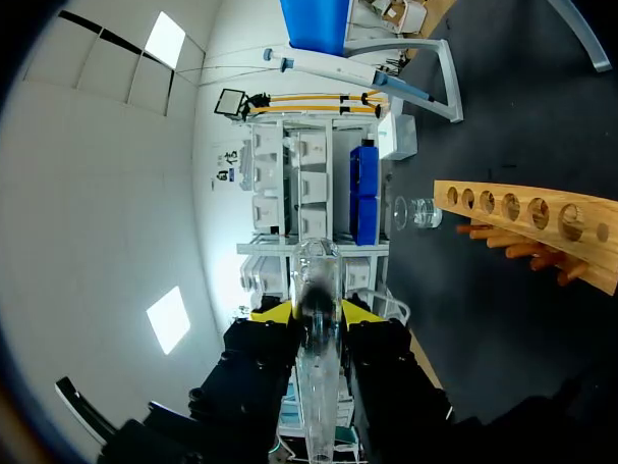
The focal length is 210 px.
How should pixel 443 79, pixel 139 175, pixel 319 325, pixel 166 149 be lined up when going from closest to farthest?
pixel 319 325
pixel 443 79
pixel 139 175
pixel 166 149

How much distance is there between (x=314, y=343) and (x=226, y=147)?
2.607 meters

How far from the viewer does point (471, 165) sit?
0.245 m

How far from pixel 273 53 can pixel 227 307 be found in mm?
3109

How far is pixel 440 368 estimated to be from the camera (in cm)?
30.1

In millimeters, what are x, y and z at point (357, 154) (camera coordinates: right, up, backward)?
(455, 726, -1889)

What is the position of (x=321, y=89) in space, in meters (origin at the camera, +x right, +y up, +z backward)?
(0.120, 1.596, -2.027)

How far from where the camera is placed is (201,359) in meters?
2.371

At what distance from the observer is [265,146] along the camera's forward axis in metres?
1.746

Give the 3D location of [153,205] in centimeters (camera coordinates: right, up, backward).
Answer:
(-156.7, 24.6, -172.7)

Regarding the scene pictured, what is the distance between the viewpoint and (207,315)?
2.717 meters

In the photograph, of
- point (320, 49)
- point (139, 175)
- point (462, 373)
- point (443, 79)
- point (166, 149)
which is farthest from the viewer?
point (166, 149)

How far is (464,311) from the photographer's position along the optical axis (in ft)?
0.863

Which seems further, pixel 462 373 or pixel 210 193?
pixel 210 193

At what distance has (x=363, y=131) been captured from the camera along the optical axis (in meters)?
2.018

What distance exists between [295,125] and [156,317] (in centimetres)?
242.2

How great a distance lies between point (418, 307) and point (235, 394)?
0.498m

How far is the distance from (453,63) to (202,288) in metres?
3.181

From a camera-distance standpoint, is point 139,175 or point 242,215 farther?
point 242,215

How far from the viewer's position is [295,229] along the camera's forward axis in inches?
92.30

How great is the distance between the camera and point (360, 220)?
1.754m

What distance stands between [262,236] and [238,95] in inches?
57.64
